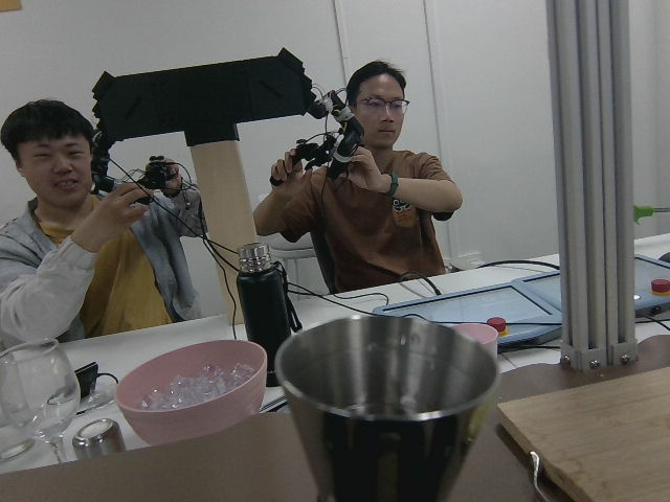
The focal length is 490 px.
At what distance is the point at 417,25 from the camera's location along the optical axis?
7.490 ft

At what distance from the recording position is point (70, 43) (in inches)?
81.97

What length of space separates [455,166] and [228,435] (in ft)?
7.172

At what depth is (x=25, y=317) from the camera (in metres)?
0.981

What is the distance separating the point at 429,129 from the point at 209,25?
1.121m

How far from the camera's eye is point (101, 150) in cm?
104.6

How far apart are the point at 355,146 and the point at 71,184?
27.12 inches

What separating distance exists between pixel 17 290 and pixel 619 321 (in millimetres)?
1073

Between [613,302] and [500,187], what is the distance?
214.4 centimetres

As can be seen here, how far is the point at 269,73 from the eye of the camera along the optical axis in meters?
0.972

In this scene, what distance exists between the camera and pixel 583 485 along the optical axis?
0.324 m

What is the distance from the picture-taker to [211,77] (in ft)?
3.149

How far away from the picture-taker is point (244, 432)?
47.1 centimetres

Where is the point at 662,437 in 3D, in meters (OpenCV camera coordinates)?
(0.241, 0.136, 0.357)

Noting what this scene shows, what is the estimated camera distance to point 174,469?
0.433m

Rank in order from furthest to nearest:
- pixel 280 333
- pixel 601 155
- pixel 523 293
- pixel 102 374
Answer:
1. pixel 523 293
2. pixel 102 374
3. pixel 280 333
4. pixel 601 155

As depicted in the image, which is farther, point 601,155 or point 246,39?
point 246,39

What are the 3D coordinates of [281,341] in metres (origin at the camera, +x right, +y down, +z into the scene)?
(-0.084, 0.136, 0.754)

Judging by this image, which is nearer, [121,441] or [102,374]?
[121,441]

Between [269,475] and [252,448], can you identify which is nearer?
[269,475]

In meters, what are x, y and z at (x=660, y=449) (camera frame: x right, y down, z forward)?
(0.232, 0.140, 0.346)

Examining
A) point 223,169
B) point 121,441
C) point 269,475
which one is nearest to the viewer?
point 269,475

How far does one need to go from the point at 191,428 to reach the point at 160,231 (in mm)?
918
